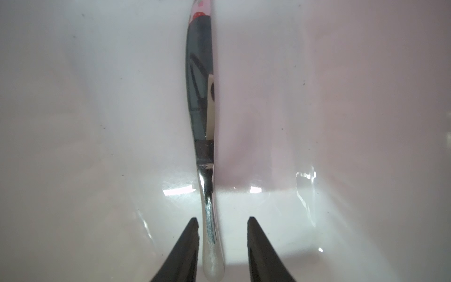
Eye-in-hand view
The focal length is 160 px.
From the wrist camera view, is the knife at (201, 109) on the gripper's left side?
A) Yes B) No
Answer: A
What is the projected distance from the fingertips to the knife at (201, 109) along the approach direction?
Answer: 2.7 centimeters
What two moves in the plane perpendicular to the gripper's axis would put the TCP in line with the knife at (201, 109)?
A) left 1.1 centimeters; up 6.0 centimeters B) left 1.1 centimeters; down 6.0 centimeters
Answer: A
